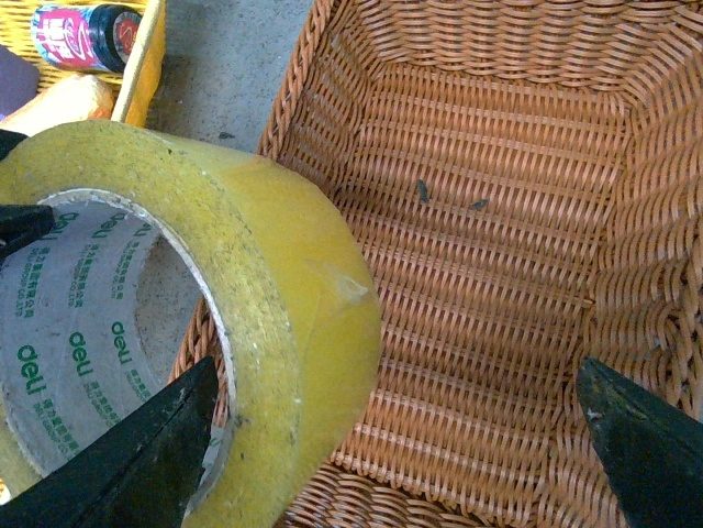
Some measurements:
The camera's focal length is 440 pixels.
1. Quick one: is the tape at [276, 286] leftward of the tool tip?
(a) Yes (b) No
(a) Yes
